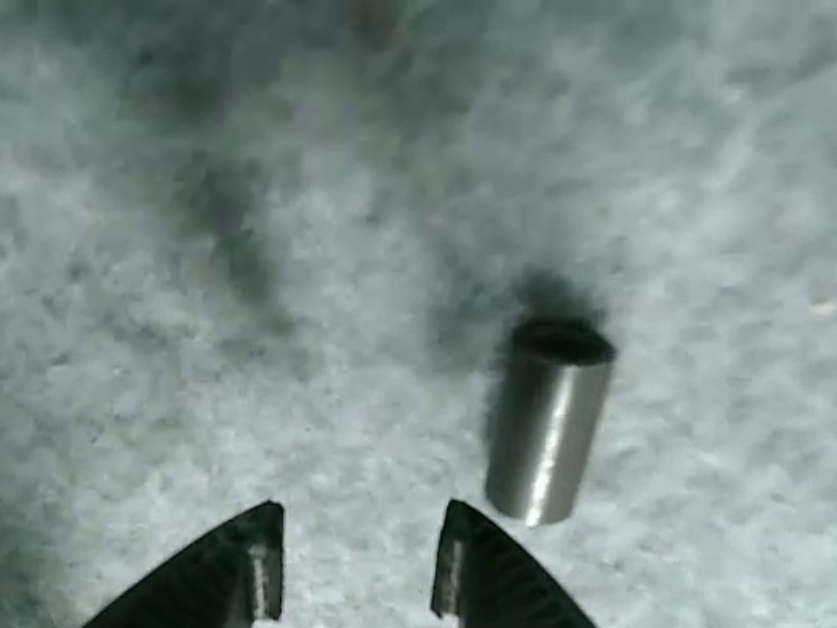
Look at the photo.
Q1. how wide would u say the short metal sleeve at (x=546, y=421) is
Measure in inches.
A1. 0.7 in

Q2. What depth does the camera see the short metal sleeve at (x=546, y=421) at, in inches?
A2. 5.0 in

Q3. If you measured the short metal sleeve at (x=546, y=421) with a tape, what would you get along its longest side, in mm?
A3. 39 mm

